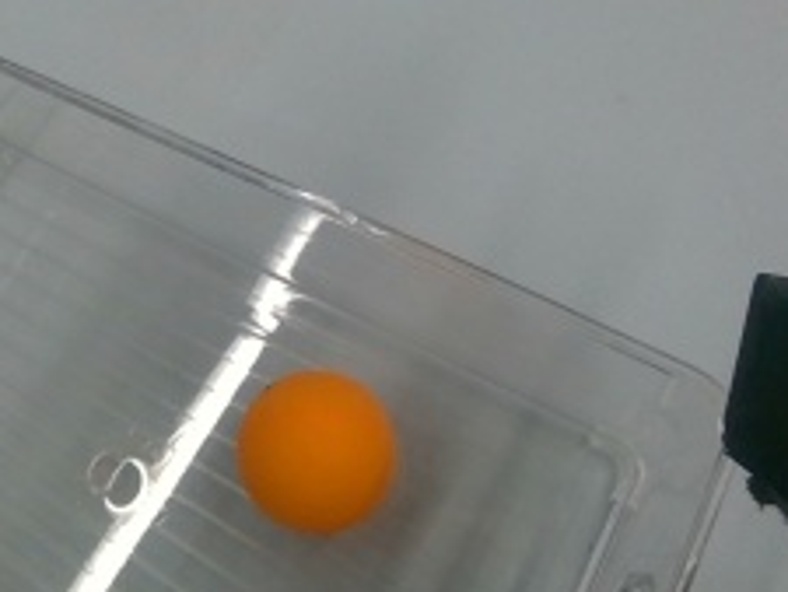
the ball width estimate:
1.6 in
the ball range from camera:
7.1 in
